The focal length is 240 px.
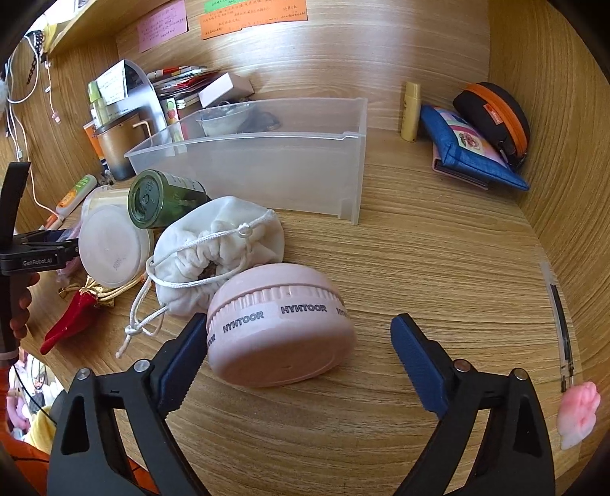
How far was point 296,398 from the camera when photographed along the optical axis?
0.314 ft

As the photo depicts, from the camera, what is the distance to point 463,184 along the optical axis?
0.710 ft

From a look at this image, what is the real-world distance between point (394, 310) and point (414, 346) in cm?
4.7

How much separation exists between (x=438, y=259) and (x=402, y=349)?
0.087m

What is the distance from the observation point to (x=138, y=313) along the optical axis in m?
0.131

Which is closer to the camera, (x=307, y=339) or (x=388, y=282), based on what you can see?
(x=307, y=339)

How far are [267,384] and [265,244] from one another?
0.067 m

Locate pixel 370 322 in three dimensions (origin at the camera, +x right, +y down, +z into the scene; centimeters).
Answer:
(3.7, 3.7, 12.1)

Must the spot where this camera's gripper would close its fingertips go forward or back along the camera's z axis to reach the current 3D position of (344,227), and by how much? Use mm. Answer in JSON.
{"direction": "forward", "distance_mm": 46}

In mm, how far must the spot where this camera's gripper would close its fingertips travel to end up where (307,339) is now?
57

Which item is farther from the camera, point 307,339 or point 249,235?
point 249,235

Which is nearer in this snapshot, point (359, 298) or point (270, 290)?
point (270, 290)

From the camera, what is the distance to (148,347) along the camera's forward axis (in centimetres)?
11.4

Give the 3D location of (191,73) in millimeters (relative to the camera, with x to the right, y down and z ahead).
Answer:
(-175, -286, 262)

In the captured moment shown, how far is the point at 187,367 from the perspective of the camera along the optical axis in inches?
2.92

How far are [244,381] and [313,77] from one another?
0.392m

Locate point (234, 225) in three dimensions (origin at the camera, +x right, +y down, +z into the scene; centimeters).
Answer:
(-2.9, -1.2, 10.0)

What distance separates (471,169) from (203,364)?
268 mm

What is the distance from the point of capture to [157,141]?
0.727 feet

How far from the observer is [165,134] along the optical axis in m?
0.232

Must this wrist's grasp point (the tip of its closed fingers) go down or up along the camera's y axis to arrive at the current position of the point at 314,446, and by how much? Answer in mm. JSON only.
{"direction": "down", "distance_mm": 49}

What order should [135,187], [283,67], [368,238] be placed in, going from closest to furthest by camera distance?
1. [135,187]
2. [368,238]
3. [283,67]

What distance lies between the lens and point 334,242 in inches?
6.52

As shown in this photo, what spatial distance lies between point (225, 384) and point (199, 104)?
391mm

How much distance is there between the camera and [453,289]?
0.130 metres

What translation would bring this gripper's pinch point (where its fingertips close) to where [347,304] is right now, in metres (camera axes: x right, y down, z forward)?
(0.025, -0.008, 0.001)

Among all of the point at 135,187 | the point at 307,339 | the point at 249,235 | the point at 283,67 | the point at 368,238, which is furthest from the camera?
the point at 283,67
